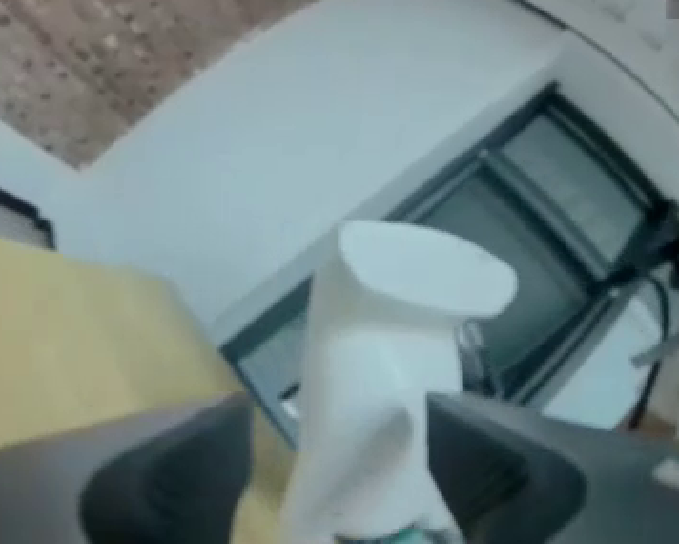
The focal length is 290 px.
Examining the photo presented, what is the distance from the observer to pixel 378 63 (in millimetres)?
1014

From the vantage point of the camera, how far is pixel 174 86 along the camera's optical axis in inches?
45.25

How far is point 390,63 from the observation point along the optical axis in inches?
39.64

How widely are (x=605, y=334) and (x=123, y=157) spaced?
2.240m

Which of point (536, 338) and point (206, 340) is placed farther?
point (536, 338)

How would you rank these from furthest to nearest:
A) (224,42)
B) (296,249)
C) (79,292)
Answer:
(224,42) > (296,249) > (79,292)

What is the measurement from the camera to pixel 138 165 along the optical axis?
42.66 inches

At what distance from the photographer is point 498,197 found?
1.215 meters

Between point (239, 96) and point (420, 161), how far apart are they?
0.823m

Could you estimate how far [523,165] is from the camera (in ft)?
4.264

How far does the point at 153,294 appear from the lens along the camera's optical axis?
20.24 inches

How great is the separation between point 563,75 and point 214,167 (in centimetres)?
179.6

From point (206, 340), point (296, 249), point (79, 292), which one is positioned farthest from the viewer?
point (296, 249)

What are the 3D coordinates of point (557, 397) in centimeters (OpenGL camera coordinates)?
(90.8, -53.9, -99.0)

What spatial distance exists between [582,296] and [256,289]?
1357mm

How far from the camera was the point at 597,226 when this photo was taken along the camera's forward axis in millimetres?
1174

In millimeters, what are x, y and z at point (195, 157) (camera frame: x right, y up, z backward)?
(-579, 455, -1034)

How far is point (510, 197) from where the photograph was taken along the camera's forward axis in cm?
116.3

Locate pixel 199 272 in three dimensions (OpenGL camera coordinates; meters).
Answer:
(-0.469, -0.003, -0.911)

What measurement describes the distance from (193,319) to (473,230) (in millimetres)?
1153

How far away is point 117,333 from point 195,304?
0.543 metres

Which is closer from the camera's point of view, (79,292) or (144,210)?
(79,292)
